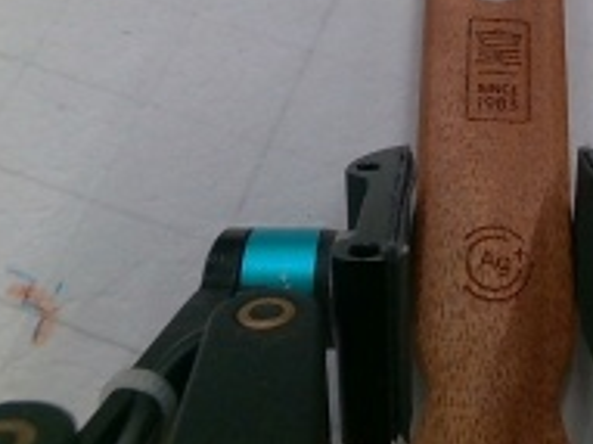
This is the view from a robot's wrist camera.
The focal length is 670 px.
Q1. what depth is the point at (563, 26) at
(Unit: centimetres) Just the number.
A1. 10.1

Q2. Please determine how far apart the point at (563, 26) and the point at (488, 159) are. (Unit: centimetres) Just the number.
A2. 3.0

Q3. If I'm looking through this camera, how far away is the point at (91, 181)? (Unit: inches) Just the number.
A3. 4.7

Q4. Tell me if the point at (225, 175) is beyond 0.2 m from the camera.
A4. no

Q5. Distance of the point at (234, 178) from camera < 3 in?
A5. no

